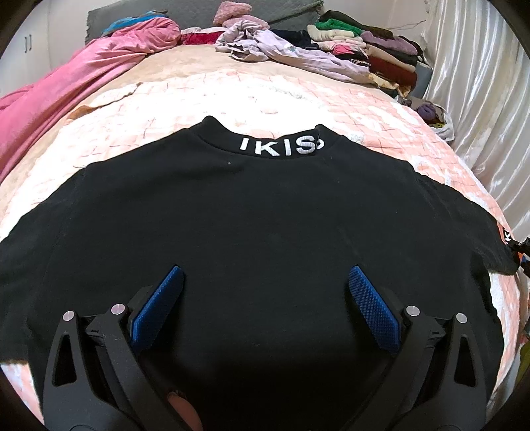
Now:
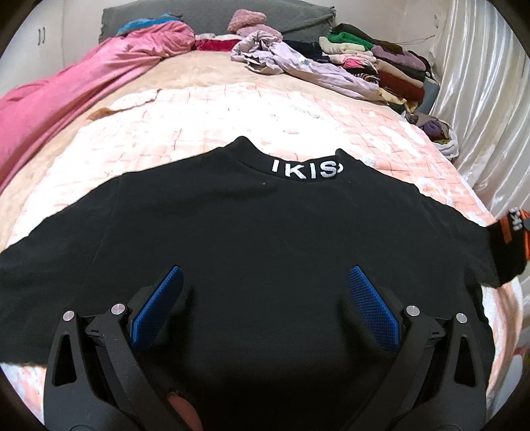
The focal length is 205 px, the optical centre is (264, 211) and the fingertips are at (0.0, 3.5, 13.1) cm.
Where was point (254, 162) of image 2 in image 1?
[221, 141]
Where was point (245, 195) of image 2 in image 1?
[211, 176]
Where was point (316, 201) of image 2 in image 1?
[293, 179]
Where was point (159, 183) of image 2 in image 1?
[121, 170]
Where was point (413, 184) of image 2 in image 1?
[406, 161]
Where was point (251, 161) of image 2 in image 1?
[217, 141]
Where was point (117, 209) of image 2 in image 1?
[79, 200]
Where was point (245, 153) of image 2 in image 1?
[211, 133]
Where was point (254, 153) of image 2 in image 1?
[221, 132]
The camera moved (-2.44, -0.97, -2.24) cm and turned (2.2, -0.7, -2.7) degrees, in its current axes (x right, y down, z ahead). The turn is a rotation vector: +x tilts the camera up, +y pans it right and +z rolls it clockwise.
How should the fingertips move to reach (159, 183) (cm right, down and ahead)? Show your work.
Same point in image 1: (121, 170)
Lens distortion: too large to triangulate
Estimated depth ~ 16.0 cm
Right of the camera ~ -9.2 cm
Down from the camera ~ -2.4 cm
From the fingertips = (right, down, depth) - fingertips = (-9.2, -2.4, 16.0) - (0.0, 3.5, 13.1) = (-9.2, -5.9, 2.9) cm
Between the fingers? no
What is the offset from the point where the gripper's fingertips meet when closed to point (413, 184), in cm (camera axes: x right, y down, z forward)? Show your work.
Same point in image 1: (406, 161)
Lens distortion: too large to triangulate
Estimated depth ~ 24.6 cm
Right of the camera ~ 22.3 cm
Down from the camera ~ -4.0 cm
From the fingertips = (right, down, depth) - fingertips = (22.3, -4.0, 24.6) - (0.0, 3.5, 13.1) = (22.3, -7.5, 11.5) cm
Between the fingers? no
